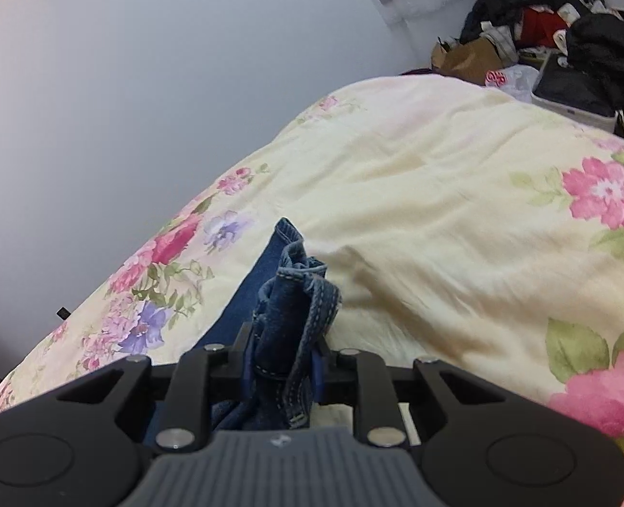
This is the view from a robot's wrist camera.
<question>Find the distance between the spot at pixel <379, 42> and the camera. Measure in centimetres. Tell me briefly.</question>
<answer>The spot at pixel <379, 42> lies at roughly 163.6cm from the camera.</answer>
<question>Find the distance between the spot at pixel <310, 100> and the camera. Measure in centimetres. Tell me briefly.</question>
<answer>The spot at pixel <310, 100> lies at roughly 166.8cm from the camera.</answer>
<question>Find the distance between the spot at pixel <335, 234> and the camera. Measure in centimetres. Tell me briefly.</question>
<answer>The spot at pixel <335, 234> lies at roughly 36.9cm from the camera.</answer>
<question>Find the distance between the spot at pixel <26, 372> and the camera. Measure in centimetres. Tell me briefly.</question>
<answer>The spot at pixel <26, 372> lies at roughly 67.3cm from the camera.</answer>
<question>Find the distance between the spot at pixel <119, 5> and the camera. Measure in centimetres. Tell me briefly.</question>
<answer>The spot at pixel <119, 5> lies at roughly 119.9cm from the camera.</answer>
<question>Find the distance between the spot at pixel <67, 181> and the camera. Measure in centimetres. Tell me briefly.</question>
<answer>The spot at pixel <67, 181> lies at roughly 148.6cm from the camera.</answer>
